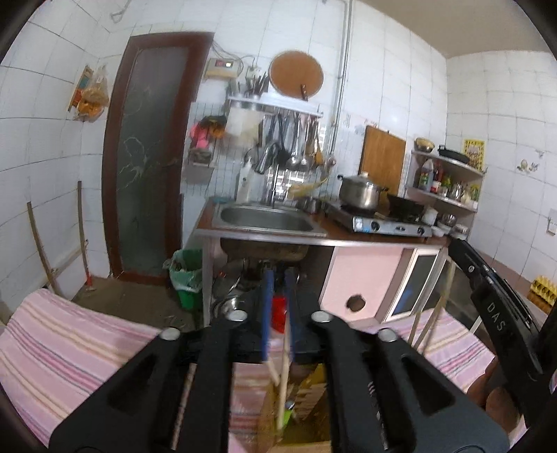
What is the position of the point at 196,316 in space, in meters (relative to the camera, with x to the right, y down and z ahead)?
(-0.541, 0.619, 1.249)

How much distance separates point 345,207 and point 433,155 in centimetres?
103.2

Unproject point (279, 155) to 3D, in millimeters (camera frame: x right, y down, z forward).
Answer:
(4, -386, 1205)

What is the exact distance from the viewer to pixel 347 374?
4.8 cm

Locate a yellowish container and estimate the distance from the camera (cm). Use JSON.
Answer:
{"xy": [306, 394], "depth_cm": 16.9}

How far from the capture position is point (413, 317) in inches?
16.70

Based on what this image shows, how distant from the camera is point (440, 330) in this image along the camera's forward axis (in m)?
0.361

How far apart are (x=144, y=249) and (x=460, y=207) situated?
2.654 meters

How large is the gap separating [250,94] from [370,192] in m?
0.903

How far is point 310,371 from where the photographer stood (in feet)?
0.498

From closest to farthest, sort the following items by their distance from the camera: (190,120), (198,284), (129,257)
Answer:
(198,284), (190,120), (129,257)

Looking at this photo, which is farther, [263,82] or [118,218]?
[118,218]

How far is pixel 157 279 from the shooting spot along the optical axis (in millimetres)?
1433

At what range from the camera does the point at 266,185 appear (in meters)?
1.336

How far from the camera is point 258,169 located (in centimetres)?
120.0

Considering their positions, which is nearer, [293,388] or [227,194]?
[293,388]

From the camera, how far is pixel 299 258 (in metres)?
1.055

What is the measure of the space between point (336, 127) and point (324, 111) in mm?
137

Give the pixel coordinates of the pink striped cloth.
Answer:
(70, 348)
